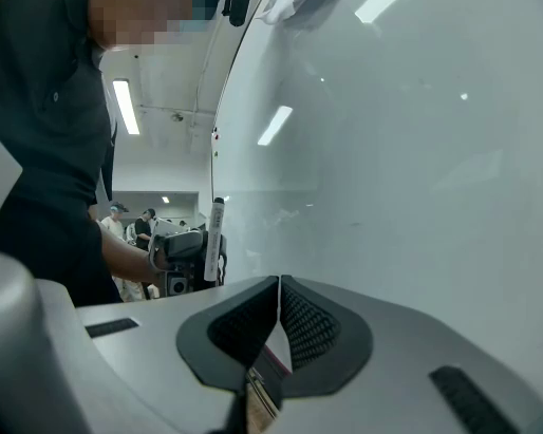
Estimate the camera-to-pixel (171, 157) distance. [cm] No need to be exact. 320 cm
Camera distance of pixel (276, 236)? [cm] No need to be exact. 22 cm
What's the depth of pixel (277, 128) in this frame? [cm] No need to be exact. 19 cm
